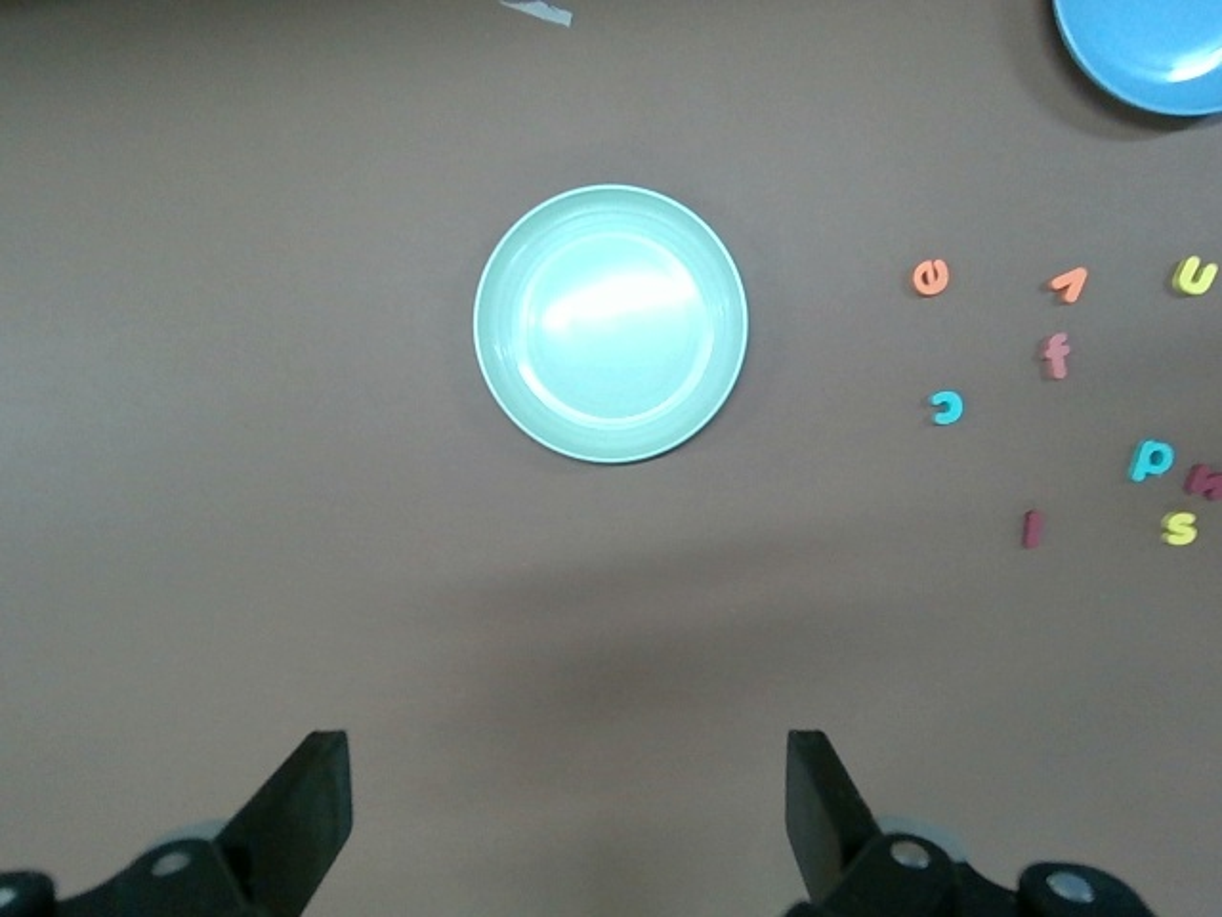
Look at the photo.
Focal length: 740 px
Side to side, the width of the plate seen at (608, 297) is about 7.8 inches.
From where the picture was taken, the plate seen at (608, 297) is about 21.6 inches away.
